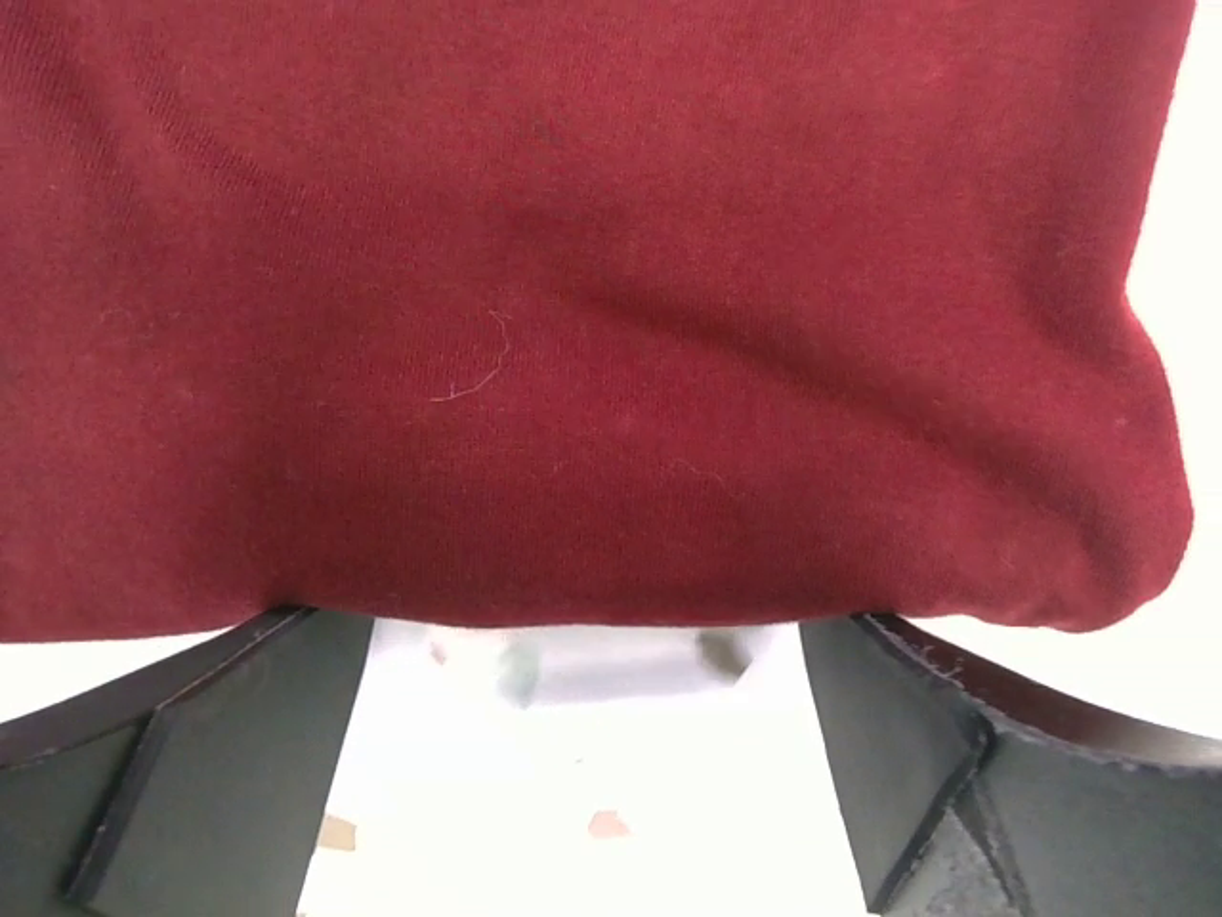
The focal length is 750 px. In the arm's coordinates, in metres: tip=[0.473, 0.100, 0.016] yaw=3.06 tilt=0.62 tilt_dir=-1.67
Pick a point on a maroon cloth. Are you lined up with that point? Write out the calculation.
Maroon cloth: pixel (434, 310)
Spot straight below the gripper: (582, 587)
Error right in the picture ≈ -0.022 m
Error up in the picture ≈ 0.053 m
Picture right, in the arm's axes = (cos(yaw), sin(yaw)) = (cos(3.06), sin(3.06)) = (-0.997, 0.082)
Picture up, in the arm's axes = (-sin(yaw), cos(yaw)) = (-0.082, -0.997)
Move = error right × picture right + error up × picture up = -0.022 × (-0.997, 0.082) + 0.053 × (-0.082, -0.997) = (0.018, -0.055) m
Goal = tip + move = (0.473, 0.100) + (0.018, -0.055) = (0.491, 0.045) m
Length of the move = √(0.018² + (-0.055)²) = 0.058 m
Lined up (within 0.02 m)? 0.058 ≥ 0.02, so no
